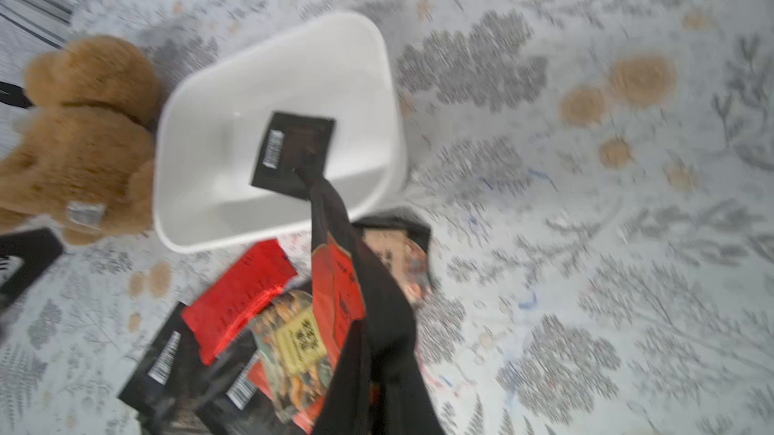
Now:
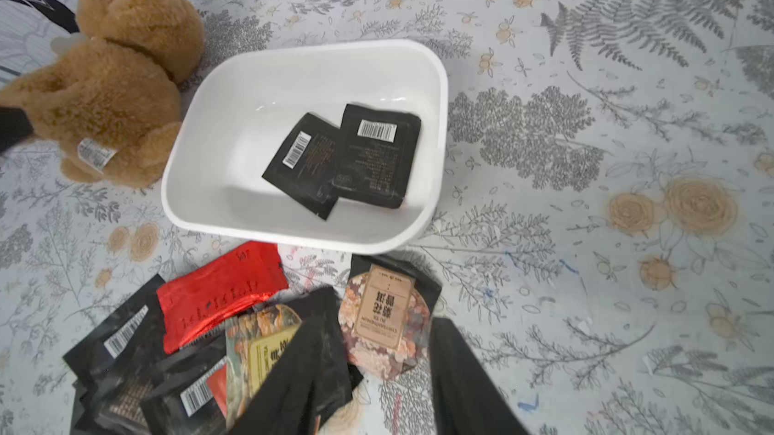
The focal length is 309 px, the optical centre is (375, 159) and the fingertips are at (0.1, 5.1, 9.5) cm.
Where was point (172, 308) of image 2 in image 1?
[199, 326]
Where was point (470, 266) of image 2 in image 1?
[452, 202]
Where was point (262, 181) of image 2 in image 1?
[250, 189]
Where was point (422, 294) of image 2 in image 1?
[415, 240]
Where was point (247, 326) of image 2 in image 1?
[269, 319]
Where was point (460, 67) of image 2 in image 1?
[400, 21]
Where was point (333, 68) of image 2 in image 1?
[281, 62]
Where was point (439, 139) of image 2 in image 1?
[389, 97]
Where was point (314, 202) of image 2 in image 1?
[302, 191]
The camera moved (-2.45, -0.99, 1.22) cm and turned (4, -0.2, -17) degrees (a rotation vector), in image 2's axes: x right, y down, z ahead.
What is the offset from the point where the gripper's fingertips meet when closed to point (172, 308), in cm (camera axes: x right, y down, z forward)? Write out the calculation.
Match in image 1: (199, 326)
Lens distortion: small, but non-square pixels can throw off triangulation
Depth by eye: about 26.3 cm
Right of the camera: about -17.4 cm
Down from the camera: about 11.9 cm
From the fingertips = (right, down, depth) - fingertips = (-17.4, 11.9, 26.3) - (0.1, 5.1, 9.5) = (-17.5, 6.8, 16.8) cm
Between the fingers? no
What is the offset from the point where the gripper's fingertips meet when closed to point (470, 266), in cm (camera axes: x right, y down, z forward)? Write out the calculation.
Match in image 1: (452, 202)
Lens distortion: small
Corrected for the turn = (452, 202) rotated by (-4, 0.2, 17) degrees = (435, 245)
Shift in x = 435 - 470 = -35 px
Pixels from centre = 435 - 375 = 60 px
Depth = (focal length * move right - pixels from centre * move ahead) / shift = (309 * (-2.45) - 60 * 1.22) / (-35) = (-757.05 - 73.2) / (-35) = -830.25 / (-35) = 23.7 cm
Right of the camera: about 7.3 cm
Down from the camera: about 7.6 cm
From the fingertips = (right, down, depth) - fingertips = (7.3, 7.6, 23.7) - (0.1, 5.1, 9.5) = (7.2, 2.5, 14.2) cm
Between the fingers? no
